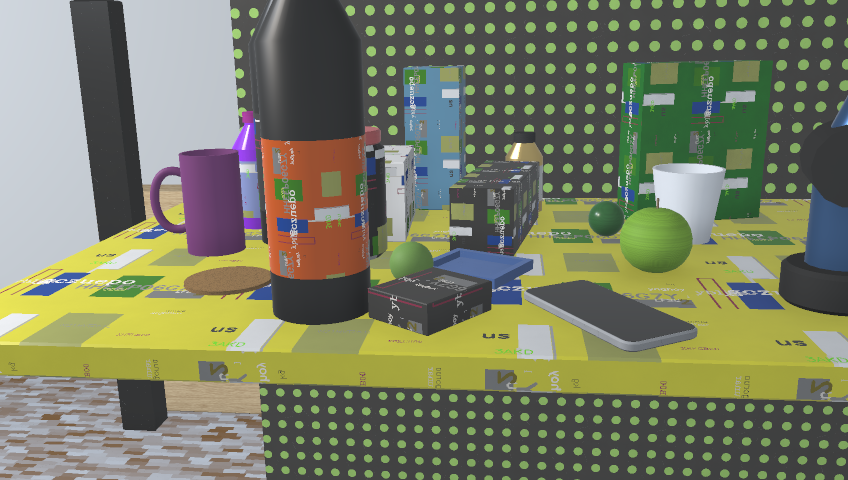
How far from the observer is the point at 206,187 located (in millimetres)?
849

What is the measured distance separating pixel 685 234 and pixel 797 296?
12.1 cm

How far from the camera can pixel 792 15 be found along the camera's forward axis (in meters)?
1.304

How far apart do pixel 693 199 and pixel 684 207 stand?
13mm

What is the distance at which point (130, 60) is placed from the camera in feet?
12.885

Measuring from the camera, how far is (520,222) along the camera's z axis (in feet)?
2.885

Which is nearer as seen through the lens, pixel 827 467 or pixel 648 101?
pixel 648 101

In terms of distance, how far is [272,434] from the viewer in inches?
63.55

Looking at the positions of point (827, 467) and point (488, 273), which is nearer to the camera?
point (488, 273)

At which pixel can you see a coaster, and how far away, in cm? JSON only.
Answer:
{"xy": [227, 280], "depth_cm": 76.3}

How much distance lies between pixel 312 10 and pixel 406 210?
366mm

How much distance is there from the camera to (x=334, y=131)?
2.012ft

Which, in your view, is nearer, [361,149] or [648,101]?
[361,149]

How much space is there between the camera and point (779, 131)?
135.3 centimetres

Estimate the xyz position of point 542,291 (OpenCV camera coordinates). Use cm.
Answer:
(10.8, 4.7, 69.7)

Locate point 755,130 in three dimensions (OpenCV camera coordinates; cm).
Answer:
(42.3, -14.0, 97.9)

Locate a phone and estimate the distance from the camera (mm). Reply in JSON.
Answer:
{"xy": [611, 315], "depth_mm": 632}

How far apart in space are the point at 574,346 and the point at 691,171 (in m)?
0.423

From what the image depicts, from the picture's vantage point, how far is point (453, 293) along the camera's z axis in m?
0.635
